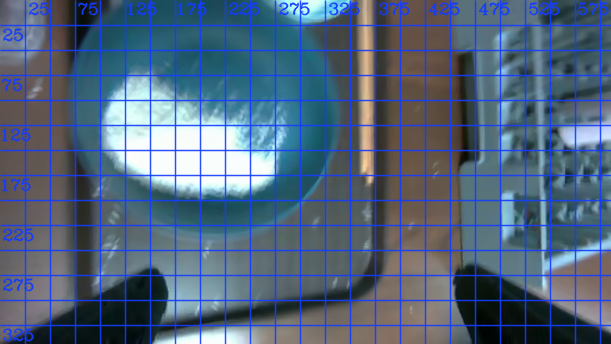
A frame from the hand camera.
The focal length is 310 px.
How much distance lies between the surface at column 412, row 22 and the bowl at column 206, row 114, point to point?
That's roughly 28.1 cm.
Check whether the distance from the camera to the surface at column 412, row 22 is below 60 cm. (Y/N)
Y.
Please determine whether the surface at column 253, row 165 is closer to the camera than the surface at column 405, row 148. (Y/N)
Y.
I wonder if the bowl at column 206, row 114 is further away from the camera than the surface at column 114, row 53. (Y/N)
Y.
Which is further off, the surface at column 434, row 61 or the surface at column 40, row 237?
The more distant is the surface at column 434, row 61.
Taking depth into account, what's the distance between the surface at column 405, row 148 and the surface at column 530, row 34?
They're about 18.0 cm apart.
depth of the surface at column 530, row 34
33.7 cm, roughly.
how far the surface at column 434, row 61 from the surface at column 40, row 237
Just about 44.8 cm.
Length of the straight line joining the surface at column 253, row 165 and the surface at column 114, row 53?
I'd say 14.0 cm.
